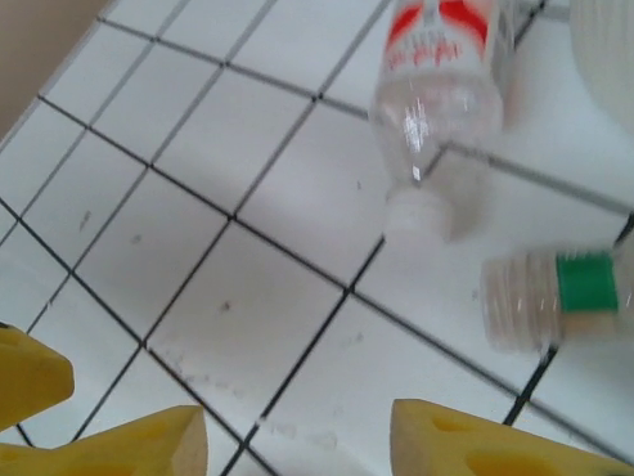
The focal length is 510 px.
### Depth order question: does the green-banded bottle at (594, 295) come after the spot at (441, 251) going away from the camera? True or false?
False.

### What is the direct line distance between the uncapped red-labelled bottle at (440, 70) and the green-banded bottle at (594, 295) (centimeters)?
Around 11.8 cm.

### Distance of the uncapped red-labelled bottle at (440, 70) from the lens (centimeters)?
Around 23.9 cm.

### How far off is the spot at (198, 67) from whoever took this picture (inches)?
Around 16.2 in.

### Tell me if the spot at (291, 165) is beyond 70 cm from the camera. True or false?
False.

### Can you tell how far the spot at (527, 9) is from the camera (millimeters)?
Around 310 mm.

